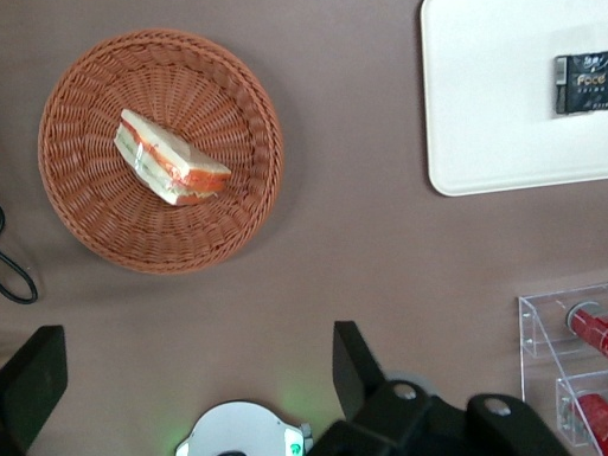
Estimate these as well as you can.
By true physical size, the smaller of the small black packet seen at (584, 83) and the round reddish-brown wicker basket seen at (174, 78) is the small black packet.
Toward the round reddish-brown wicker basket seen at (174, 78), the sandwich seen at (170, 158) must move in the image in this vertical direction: up.
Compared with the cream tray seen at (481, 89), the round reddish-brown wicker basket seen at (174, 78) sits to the left in the photo.
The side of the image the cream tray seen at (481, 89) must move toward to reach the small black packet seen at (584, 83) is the right.
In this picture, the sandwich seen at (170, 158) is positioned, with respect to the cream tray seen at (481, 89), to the left.
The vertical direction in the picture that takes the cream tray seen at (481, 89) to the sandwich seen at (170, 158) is down.
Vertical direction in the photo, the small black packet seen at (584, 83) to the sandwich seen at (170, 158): down.
